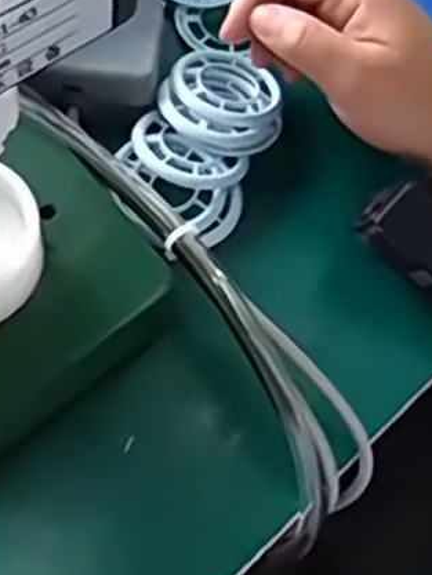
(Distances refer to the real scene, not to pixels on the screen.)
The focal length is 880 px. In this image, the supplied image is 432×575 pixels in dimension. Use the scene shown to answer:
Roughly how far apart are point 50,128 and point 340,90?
12.5 cm

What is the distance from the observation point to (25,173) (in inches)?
14.54

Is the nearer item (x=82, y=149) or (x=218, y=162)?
(x=82, y=149)

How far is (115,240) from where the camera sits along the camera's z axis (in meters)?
0.362

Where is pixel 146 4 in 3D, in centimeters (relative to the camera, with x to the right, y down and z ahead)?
(-3.5, -14.5, 43.7)

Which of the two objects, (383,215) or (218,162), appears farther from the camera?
(218,162)

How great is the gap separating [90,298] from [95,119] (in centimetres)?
10.9

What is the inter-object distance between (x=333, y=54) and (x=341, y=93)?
1.8cm

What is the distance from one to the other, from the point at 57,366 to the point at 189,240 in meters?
0.074

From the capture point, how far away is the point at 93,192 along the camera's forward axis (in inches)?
14.44

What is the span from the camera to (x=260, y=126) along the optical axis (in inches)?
16.73

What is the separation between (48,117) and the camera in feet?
1.228

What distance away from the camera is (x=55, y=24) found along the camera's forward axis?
18.3 centimetres

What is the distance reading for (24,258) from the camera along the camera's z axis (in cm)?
33.3

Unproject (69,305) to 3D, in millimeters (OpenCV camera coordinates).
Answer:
(-60, 7, 363)

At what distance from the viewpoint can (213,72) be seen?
441 mm

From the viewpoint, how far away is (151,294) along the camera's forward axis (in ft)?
1.184

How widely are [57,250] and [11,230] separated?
0.028m

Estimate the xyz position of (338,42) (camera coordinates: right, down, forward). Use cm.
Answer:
(5.1, -10.2, 36.0)

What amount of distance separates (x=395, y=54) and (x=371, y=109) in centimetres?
2.5
